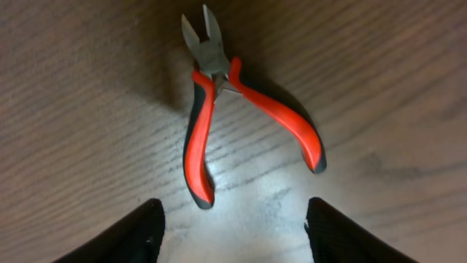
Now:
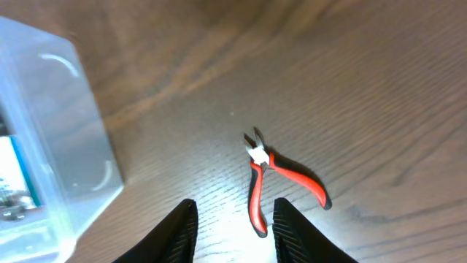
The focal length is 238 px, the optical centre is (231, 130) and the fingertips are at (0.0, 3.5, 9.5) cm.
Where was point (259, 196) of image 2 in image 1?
[205, 140]
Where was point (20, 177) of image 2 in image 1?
out of view
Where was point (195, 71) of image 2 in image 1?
out of view
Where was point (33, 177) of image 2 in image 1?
out of view
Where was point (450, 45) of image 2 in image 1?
out of view
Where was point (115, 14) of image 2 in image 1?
out of view
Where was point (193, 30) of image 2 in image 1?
out of view
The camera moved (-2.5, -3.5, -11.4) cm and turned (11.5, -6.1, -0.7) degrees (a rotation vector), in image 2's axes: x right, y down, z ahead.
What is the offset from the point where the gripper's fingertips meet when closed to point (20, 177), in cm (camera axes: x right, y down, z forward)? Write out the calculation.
Same point in image 1: out of view, so can't triangulate
Estimated depth ≈ 23.3 cm
Right of the camera ≈ -21.0 cm
Down from the camera ≈ 4.6 cm
From the fingertips = (right, down, depth) - fingertips = (-21.0, 4.6, 23.3) - (0.0, 3.5, 9.5) = (-21.0, 1.1, 13.8) cm
Between the fingers? no
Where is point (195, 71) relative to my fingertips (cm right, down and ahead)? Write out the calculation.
Same point in image 1: out of view, so can't triangulate
Estimated depth ≈ 22.6 cm
Right of the camera = (x - centre x) * depth / focal length = (195 - 231) * 22.6 / 238 = -3.4 cm
Down from the camera = (y - centre y) * depth / focal length = (71 - 130) * 22.6 / 238 = -5.6 cm
From the fingertips = (right, down, depth) - fingertips = (-3.4, -5.6, 22.6) - (0.0, 3.5, 9.5) = (-3.4, -9.1, 13.1) cm
Between the fingers? no
